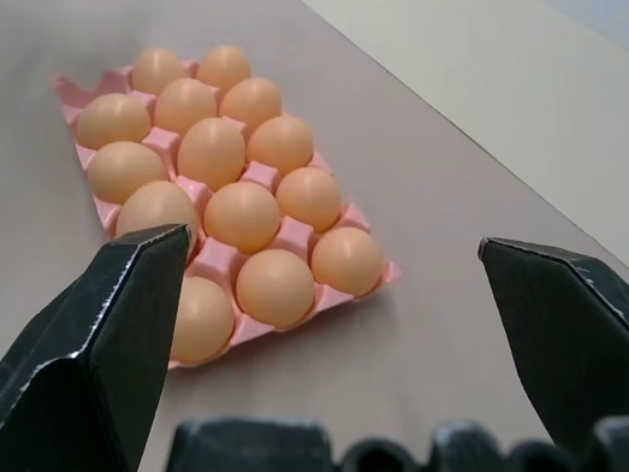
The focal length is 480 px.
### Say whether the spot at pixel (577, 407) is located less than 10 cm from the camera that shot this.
Yes

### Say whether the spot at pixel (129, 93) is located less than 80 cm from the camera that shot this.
Yes

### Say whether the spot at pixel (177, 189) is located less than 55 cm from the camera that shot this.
Yes

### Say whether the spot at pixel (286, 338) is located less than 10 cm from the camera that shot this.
No

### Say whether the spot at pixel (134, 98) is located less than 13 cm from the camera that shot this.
No

